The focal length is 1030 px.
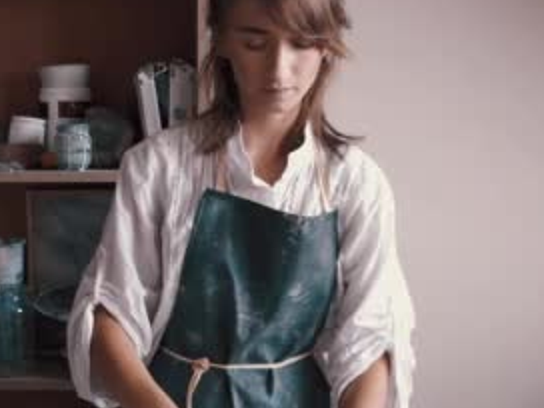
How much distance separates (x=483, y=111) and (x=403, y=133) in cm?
18

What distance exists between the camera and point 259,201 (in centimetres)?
161

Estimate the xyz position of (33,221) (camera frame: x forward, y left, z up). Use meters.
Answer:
(2.35, 0.55, -0.04)

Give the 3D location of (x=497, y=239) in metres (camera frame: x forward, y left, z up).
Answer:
(2.43, -0.51, -0.08)

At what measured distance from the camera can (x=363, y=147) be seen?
2.39 meters

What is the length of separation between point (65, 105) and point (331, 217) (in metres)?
0.85

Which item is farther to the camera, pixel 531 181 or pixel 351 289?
pixel 531 181

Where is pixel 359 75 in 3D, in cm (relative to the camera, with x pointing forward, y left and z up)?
(237, -19, 29)

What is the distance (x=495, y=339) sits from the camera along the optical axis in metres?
2.46

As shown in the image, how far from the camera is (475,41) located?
238 centimetres

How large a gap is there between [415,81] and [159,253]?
0.99 meters

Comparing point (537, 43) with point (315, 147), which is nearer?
point (315, 147)

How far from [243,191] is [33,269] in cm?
92

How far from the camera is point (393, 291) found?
5.19 ft

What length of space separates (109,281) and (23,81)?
966mm

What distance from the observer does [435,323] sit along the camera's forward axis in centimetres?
244

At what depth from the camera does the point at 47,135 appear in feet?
7.28

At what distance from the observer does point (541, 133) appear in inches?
95.3

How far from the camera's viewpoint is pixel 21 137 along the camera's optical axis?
2196 millimetres

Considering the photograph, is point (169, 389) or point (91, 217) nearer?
point (169, 389)

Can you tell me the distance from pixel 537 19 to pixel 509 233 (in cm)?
48
